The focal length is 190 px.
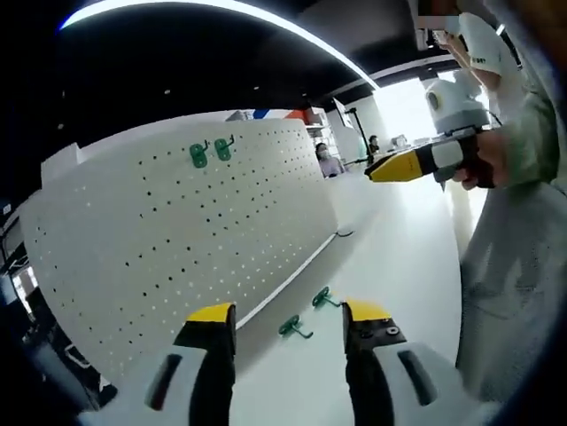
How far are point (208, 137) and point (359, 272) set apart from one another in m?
0.390

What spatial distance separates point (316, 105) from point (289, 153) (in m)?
4.967

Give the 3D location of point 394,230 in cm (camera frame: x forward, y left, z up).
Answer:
(44.8, -29.0, -3.6)

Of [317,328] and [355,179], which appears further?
[355,179]

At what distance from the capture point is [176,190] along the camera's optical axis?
0.255 meters

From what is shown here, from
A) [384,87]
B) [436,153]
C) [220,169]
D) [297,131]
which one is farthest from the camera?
[384,87]

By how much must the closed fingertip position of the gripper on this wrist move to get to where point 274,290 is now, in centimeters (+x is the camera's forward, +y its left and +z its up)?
(25.5, 2.5, -10.6)

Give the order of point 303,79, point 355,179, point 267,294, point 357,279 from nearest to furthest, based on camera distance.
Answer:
point 357,279, point 267,294, point 355,179, point 303,79

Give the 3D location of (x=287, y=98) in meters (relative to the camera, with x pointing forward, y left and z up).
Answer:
(3.646, -0.004, 2.690)

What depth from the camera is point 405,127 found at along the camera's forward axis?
409.4 centimetres

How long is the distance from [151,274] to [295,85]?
13.767 ft

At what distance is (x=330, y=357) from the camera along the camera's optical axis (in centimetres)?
19.3

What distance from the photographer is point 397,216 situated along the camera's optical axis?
52.1cm

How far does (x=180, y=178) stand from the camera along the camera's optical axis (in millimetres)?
259

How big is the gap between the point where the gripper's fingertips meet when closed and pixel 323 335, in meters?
0.176

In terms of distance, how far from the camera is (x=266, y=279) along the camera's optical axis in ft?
1.206

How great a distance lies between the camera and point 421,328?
16.6 centimetres

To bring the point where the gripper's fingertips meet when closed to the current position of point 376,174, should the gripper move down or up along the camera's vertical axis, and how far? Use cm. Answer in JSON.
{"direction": "up", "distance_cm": 8.9}

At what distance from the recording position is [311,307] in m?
0.307

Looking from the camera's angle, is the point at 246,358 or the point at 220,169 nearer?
the point at 246,358

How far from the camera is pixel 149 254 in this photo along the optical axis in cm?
21.5

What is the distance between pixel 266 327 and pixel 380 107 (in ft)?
19.439

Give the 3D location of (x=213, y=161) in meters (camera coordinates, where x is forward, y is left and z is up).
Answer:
(0.303, 0.129, 0.097)

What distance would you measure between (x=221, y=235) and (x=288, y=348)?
21.3 cm

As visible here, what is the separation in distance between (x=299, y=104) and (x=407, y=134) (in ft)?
10.256

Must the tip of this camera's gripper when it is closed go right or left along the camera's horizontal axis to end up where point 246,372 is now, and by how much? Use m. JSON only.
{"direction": "left", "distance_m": 0.056}

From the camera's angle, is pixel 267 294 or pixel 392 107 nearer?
pixel 267 294
